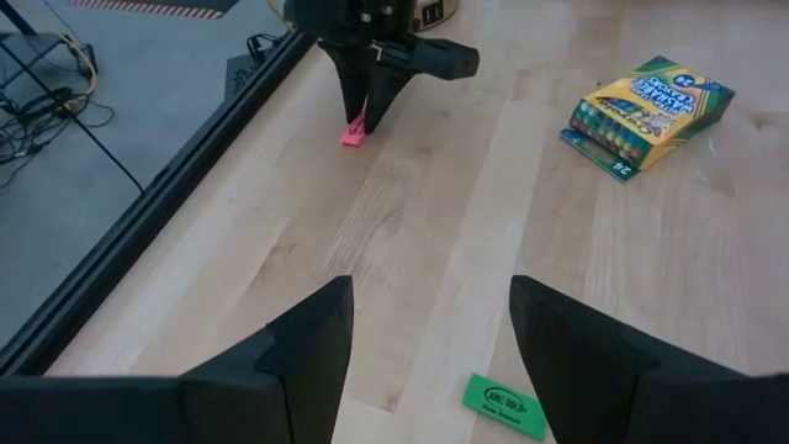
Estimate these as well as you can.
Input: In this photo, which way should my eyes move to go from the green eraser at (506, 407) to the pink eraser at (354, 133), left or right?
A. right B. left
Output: B.
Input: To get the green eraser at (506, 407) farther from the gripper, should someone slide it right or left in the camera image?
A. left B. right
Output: B.
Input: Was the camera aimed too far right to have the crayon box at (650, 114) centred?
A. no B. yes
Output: A.
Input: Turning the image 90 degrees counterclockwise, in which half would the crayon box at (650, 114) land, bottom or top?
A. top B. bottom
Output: A.
